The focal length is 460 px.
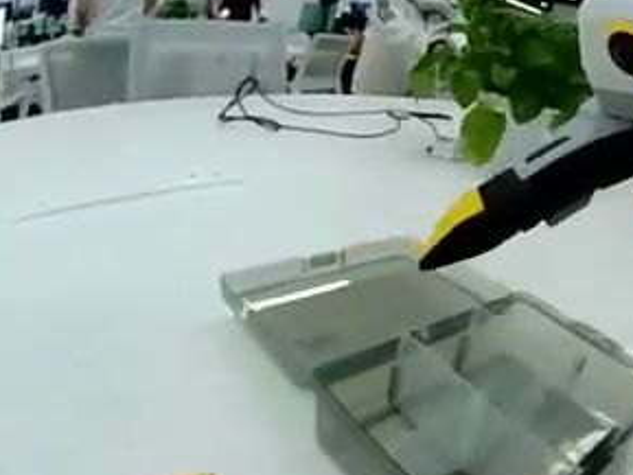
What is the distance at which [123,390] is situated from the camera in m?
0.243

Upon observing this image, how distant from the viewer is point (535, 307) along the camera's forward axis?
0.867 ft

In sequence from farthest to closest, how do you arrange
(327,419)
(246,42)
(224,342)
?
(246,42) → (224,342) → (327,419)

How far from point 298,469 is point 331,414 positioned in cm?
4.3

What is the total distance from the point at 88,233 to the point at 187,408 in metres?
0.253

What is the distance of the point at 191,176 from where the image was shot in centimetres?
56.7

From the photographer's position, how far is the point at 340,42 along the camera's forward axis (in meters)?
2.943

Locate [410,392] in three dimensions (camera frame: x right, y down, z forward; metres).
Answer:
(0.047, 0.081, 0.227)

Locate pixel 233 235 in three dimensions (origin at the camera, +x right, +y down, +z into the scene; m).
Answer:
(-0.078, -0.003, 0.426)

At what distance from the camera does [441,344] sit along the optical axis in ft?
0.823

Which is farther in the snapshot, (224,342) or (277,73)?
(277,73)

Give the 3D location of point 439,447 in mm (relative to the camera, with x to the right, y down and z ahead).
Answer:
(59, 109, 216)

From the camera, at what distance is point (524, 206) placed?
0.200m

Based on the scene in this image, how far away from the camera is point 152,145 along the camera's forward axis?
683 mm

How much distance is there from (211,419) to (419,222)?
32.7 cm

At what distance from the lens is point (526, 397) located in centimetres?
24.6

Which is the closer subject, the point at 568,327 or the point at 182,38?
the point at 568,327

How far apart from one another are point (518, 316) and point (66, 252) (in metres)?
0.378

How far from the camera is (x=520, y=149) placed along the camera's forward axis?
68.0 centimetres

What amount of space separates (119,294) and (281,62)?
1.046 metres

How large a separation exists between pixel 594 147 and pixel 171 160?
55.2 centimetres

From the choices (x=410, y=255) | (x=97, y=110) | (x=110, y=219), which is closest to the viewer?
(x=410, y=255)
